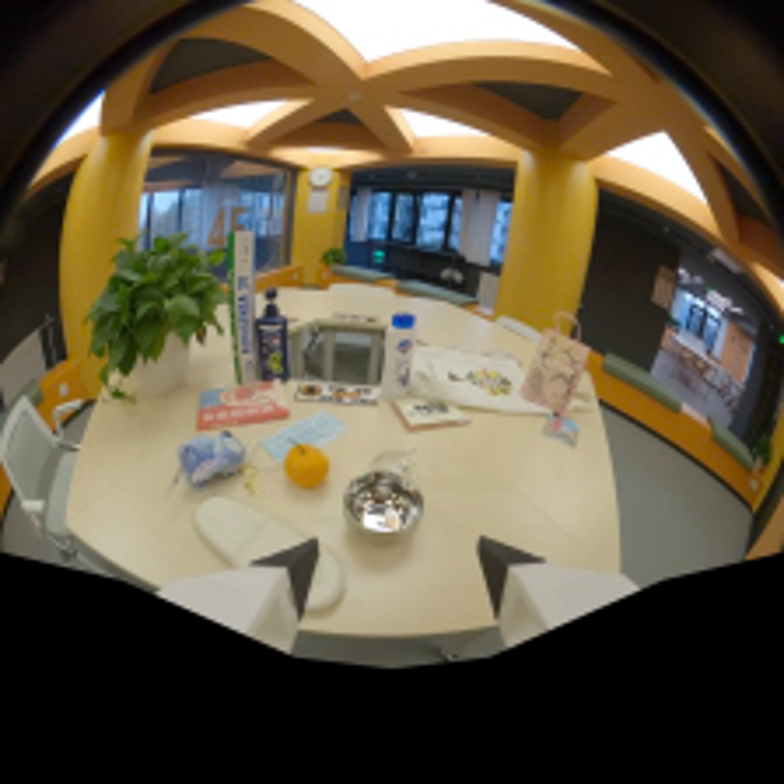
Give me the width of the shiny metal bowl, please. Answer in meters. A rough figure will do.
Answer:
0.11 metres
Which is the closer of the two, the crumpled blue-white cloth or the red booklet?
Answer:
the crumpled blue-white cloth
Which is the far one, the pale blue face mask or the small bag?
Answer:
the small bag
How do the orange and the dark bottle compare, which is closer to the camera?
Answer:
the orange
